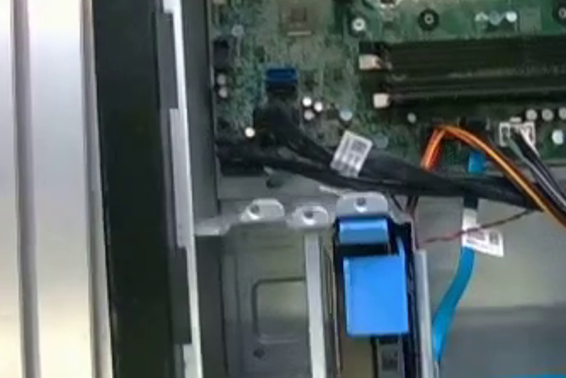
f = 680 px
Question: To drag the blue bracket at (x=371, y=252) toward the centre of the photo, which way should it be pulled, left or right? Answer in JSON.
Answer: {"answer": "left"}

Question: Suppose you stand behind the camera facing the same way. Which shoulder, right or left, is the blue bracket farther from? Answer in JSON.
Answer: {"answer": "left"}

